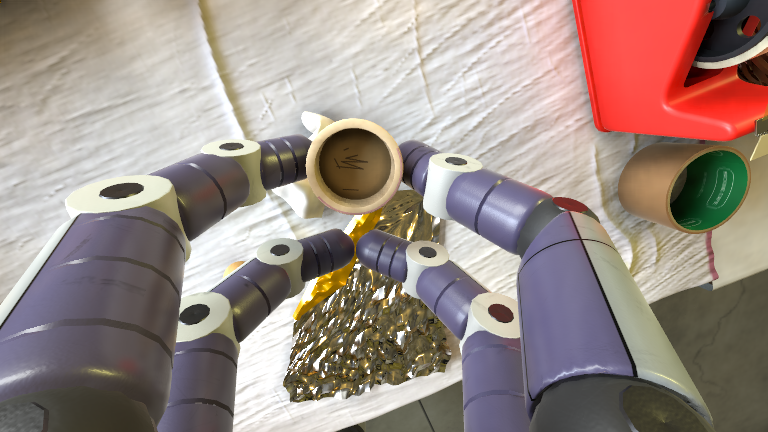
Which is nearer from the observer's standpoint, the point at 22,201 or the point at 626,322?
the point at 626,322

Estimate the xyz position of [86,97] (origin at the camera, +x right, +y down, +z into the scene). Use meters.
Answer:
(-0.261, -0.104, 0.279)

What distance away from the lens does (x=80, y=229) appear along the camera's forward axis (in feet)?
0.271

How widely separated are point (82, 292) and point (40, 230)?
0.364 metres

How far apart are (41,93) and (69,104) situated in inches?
0.86

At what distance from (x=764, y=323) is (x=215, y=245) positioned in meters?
2.198

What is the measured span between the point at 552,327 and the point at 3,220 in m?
0.460

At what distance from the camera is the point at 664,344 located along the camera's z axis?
0.064 metres

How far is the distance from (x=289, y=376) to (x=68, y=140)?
32.2 cm

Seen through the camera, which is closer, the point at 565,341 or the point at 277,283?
the point at 565,341

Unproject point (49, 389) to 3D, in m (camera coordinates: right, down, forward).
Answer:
(-0.052, 0.027, 0.049)

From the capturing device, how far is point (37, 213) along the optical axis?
0.301 m

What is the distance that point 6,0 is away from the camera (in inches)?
10.03

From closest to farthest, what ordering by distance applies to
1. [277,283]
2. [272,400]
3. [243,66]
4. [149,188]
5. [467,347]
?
[149,188], [467,347], [277,283], [243,66], [272,400]

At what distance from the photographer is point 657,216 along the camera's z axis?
0.311m

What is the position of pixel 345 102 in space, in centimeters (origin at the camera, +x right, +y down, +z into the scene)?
(-3.6, -10.7, 29.9)

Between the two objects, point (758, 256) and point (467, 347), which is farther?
point (758, 256)

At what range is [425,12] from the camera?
0.283m

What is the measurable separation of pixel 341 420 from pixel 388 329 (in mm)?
144

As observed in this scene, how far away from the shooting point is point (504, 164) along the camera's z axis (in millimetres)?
329

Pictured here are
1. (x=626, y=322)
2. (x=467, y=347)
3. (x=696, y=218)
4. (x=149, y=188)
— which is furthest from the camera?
(x=696, y=218)

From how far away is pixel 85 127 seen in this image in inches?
11.22

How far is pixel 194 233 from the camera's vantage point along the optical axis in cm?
11.9
